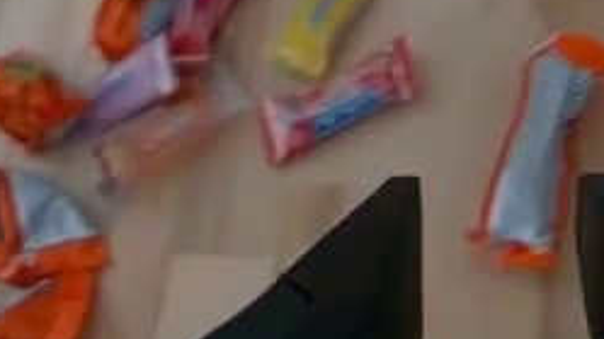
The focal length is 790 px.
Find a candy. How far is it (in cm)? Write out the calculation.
Location: (306, 117)
Edge pixels: (266, 135), (413, 65)
Size in pixels = sqrt((413 - 266)**2 + (135 - 65)**2) = 163 px
True size ~ 6.0 cm
Depth = focal length * true size / size in pixels = 790 * 6.0 / 163 = 29.1 cm
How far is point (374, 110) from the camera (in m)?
0.279
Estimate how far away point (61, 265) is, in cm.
28.8
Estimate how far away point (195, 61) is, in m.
0.306
